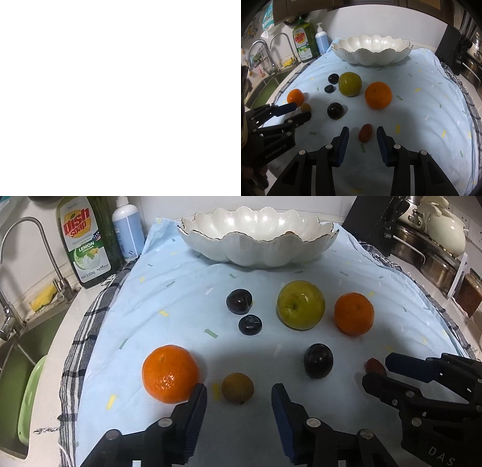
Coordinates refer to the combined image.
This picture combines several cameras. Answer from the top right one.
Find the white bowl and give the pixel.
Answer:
[372,52]

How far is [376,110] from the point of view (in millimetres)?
158

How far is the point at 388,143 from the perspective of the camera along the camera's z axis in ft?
0.263

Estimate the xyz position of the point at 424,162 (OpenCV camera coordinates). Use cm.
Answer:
(4.8, 4.6, 5.0)

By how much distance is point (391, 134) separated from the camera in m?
0.128

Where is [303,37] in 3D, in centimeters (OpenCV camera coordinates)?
(-27.8, -30.9, 28.4)

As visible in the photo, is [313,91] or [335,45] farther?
[335,45]

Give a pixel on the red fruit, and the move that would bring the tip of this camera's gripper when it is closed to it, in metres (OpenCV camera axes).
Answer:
(365, 133), offset (0.003, 0.004, -0.005)

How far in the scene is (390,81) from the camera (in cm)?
20.9

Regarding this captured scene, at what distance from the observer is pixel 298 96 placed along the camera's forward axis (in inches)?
6.70

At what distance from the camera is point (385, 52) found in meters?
0.186

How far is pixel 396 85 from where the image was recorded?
199 millimetres

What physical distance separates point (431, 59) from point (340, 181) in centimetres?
49.1

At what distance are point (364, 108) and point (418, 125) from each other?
99mm

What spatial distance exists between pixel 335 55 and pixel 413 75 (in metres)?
0.326

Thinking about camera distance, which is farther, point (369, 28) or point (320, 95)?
point (369, 28)

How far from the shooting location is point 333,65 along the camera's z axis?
0.937ft

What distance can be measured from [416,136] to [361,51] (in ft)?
0.667

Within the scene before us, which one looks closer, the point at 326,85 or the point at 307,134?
the point at 307,134
